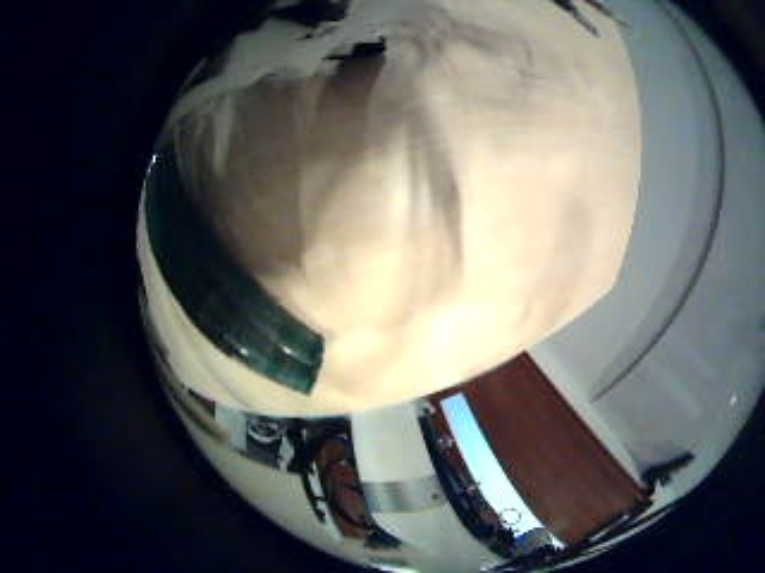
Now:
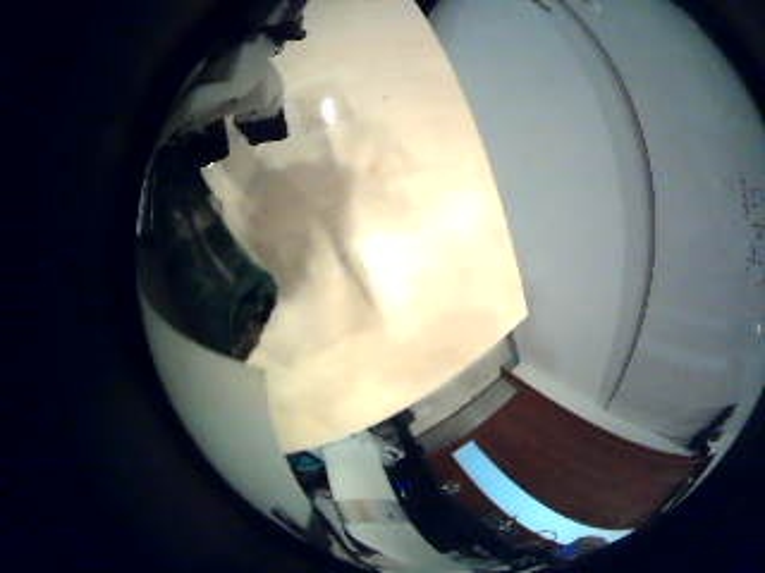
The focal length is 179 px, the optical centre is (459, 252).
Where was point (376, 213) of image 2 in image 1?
[573, 115]
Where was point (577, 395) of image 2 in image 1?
[571, 378]
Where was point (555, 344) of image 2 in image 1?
[571, 324]
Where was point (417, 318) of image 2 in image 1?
[560, 264]
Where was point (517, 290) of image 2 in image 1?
[618, 259]
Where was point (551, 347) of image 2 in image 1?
[565, 325]
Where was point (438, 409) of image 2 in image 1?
hidden
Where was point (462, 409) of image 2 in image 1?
hidden
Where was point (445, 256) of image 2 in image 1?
[603, 200]
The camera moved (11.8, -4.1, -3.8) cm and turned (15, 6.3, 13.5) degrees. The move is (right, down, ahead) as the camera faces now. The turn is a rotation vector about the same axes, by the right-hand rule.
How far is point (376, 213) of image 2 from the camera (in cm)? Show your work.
Match in image 1: (573, 115)
Lens distortion: too large to triangulate
Depth ≈ 15.1 cm
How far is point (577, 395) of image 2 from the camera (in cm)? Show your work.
Match in image 1: (571, 378)
Lens distortion: too large to triangulate
Depth ≈ 90.1 cm
